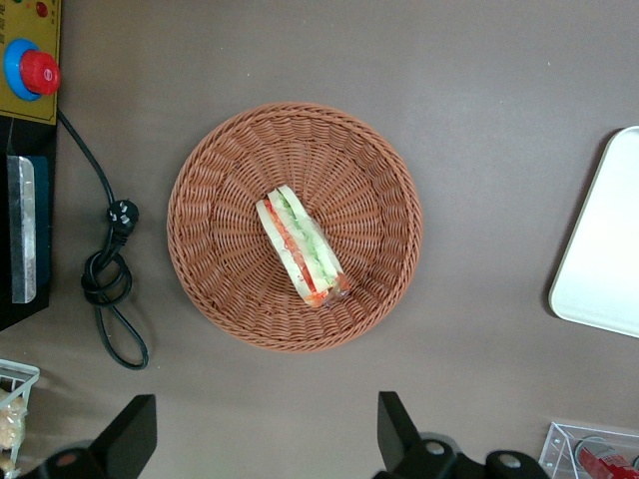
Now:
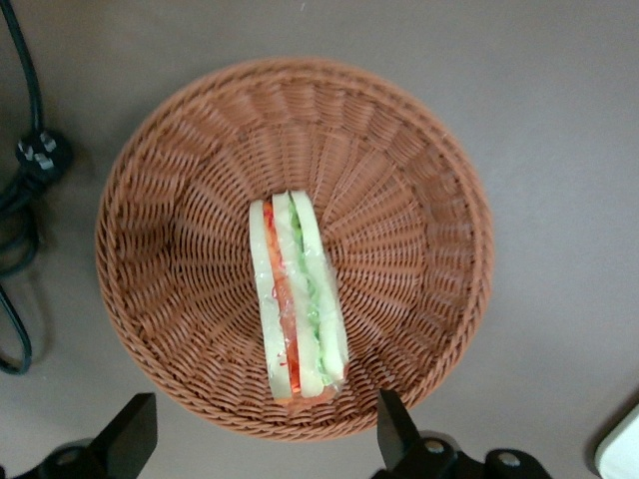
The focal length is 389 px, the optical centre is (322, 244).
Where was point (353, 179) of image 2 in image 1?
[314, 167]
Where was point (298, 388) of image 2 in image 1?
[315, 291]
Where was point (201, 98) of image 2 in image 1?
[207, 149]
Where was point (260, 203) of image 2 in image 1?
[261, 201]
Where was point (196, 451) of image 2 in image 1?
[273, 388]
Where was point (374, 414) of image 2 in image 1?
[377, 311]
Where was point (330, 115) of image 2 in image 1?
[286, 134]
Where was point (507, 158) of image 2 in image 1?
[408, 121]
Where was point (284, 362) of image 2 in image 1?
[302, 279]
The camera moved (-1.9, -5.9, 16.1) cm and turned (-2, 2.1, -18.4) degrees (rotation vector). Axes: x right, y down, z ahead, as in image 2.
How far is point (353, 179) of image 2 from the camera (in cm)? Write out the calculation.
In image 1: (314, 167)
Lens distortion: small
With the camera's turn undone = (314, 167) rotated by (2, -2.1, 18.4) degrees = (327, 152)
Shift in y = 152 − 179 = -27 px
Pixels from centre = 152 − 244 = -92 px
Depth = (focal length × move down − pixels from centre × move ahead) / shift = (389 × (-5.9) − (-92) × 16.1) / (-27) = (-2295.1 − (-1481.2)) / (-27) = -813.9 / (-27) = 30.1 cm
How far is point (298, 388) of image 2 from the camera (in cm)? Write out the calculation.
In image 1: (315, 291)
Lens distortion: small
With the camera's turn undone = (315, 291) rotated by (2, -2.1, 18.4) degrees = (289, 271)
Shift in y = 271 − 388 = -117 px
Pixels from centre = 271 − 244 = 27 px
Depth = (focal length × move down − pixels from centre × move ahead) / shift = (389 × (-5.9) − 27 × 16.1) / (-117) = (-2295.1 − 434.7) / (-117) = -2729.8 / (-117) = 23.3 cm
